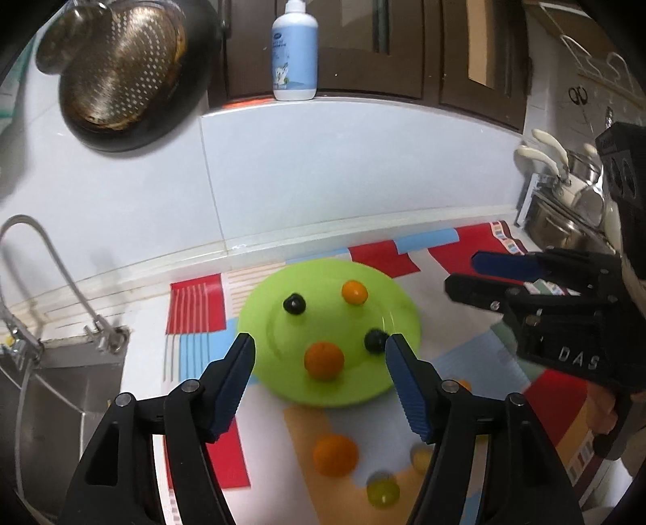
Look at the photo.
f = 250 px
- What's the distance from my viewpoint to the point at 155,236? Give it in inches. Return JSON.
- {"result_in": 11.9}
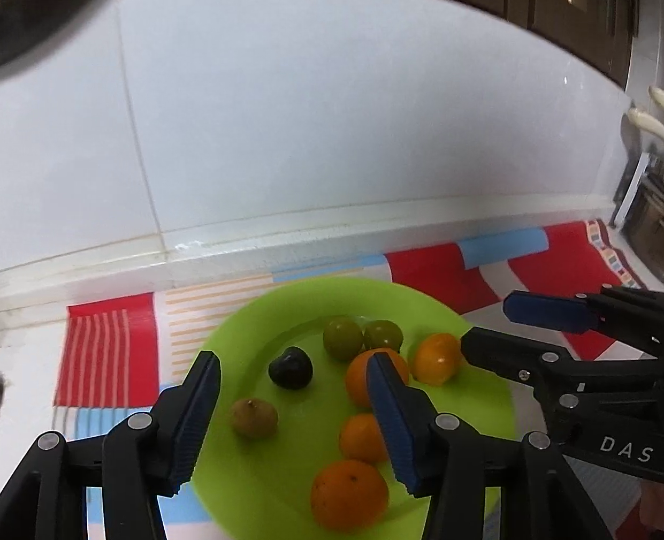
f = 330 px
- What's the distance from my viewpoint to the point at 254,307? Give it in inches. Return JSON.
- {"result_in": 9.3}
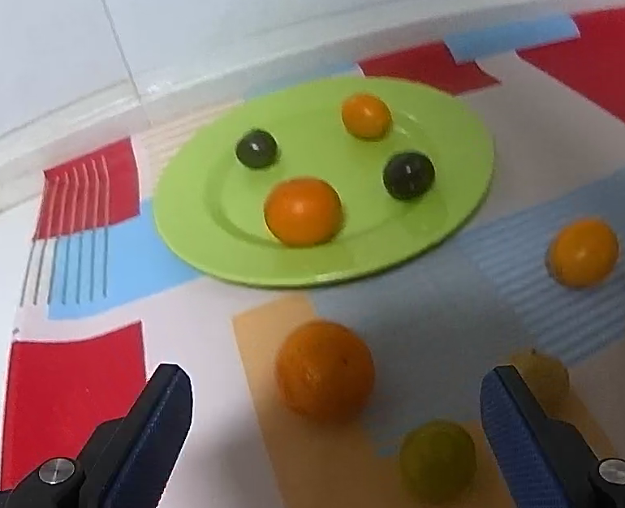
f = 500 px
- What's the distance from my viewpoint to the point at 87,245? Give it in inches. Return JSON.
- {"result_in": 12.6}
